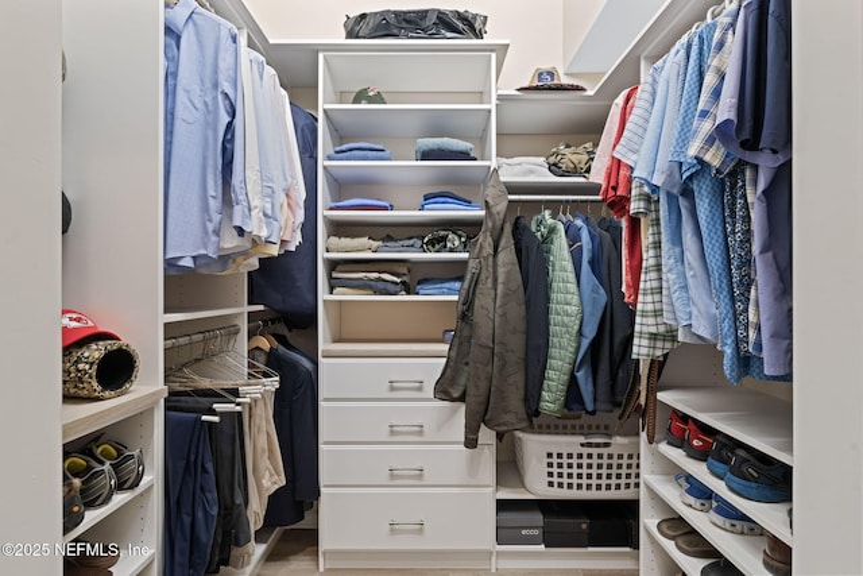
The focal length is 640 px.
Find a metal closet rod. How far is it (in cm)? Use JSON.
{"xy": [553, 198], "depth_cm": 280.2}
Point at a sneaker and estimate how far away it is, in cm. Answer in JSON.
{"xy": [759, 476], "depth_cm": 175.6}
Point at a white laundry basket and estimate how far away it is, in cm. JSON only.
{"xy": [577, 460], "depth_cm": 265.6}
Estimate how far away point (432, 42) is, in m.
2.664
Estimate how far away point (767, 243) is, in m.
1.470
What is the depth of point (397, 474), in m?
2.635
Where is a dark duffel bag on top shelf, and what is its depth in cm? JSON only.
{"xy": [417, 24], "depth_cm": 272.4}
